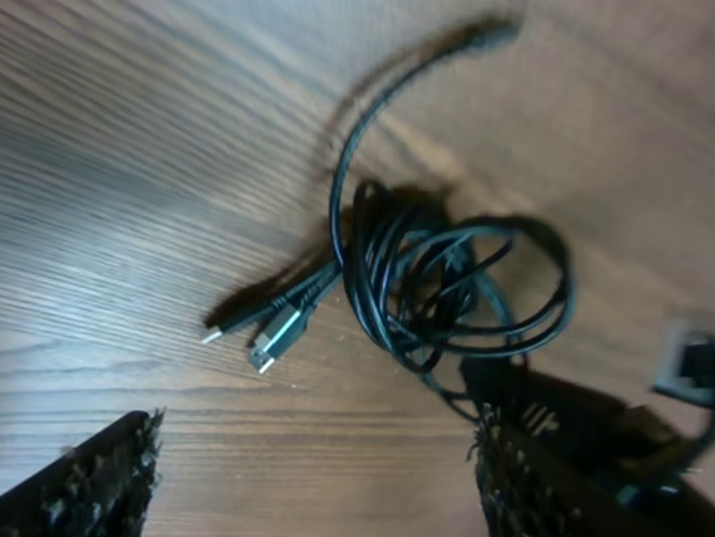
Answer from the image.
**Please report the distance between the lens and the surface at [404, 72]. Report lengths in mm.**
215mm.

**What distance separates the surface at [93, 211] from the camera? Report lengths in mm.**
194mm.

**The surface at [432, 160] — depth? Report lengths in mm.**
245mm.

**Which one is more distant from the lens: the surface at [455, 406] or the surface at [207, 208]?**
The surface at [455, 406].

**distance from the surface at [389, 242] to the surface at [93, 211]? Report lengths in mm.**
135mm.

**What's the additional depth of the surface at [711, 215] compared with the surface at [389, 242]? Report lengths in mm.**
116mm.

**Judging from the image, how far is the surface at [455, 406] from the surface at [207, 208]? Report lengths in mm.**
244mm.

